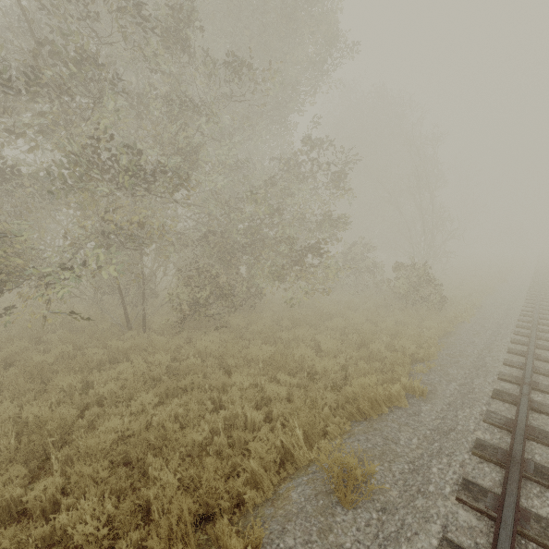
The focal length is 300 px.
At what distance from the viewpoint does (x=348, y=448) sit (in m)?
4.46

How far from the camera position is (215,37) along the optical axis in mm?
11615

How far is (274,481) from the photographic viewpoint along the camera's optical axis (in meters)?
4.20

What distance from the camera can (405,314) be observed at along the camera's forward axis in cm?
1154

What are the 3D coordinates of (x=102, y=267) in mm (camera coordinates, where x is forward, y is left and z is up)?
(7738, 4439, 164)

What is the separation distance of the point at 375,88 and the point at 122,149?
88.0 ft

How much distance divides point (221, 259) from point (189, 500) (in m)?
8.18

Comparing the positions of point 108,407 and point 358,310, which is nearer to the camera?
point 108,407

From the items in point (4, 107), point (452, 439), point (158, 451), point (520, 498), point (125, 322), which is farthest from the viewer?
point (125, 322)

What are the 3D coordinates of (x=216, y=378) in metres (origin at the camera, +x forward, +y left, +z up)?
(6.34, 1.24, -2.25)

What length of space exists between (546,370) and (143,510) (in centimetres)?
851

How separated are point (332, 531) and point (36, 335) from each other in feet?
31.5

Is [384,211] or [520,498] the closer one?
[520,498]

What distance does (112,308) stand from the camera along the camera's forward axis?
12.1m

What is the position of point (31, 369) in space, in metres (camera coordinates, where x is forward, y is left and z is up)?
(6.71, 5.43, -2.14)

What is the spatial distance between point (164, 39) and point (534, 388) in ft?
35.4

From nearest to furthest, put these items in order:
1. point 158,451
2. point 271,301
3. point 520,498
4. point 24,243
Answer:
point 520,498, point 158,451, point 24,243, point 271,301

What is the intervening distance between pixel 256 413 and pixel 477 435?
3.63 metres

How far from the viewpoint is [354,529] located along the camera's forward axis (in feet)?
10.4

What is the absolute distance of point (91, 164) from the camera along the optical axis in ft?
20.5

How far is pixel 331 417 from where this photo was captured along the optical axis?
550cm

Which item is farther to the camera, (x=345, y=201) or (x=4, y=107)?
(x=345, y=201)

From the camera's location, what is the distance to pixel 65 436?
504cm
